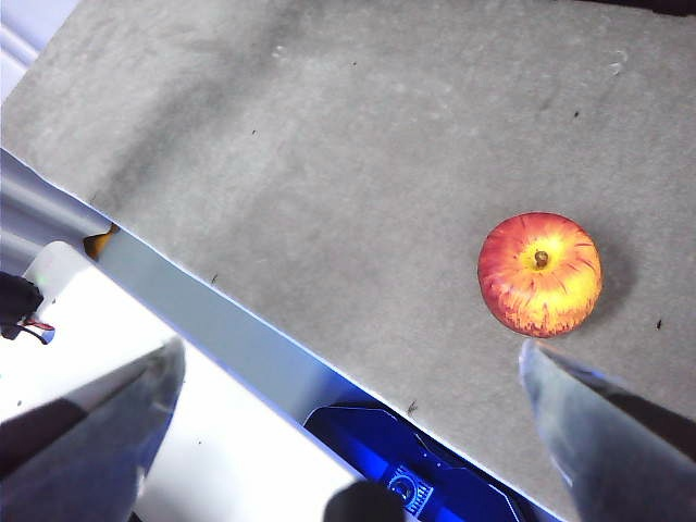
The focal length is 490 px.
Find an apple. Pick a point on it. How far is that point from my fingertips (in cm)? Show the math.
Where the fingertips would meet: pixel (356, 353), depth ≈ 13.4 cm
Apple: pixel (541, 273), depth ≈ 27.4 cm
Ahead = object depth - fingertip depth = 27.4 - 13.4 = 14.0 cm
Right of the fingertips ≈ 10.3 cm
Down from the fingertips ≈ -1.8 cm
Distance = sqrt(ahead^2 + right^2 + down^2) = sqrt(14.0^2 + 10.3^2 + (-1.8)^2) = 17.5 cm
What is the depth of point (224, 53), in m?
0.571
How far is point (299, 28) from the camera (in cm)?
53.6
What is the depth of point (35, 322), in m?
0.510
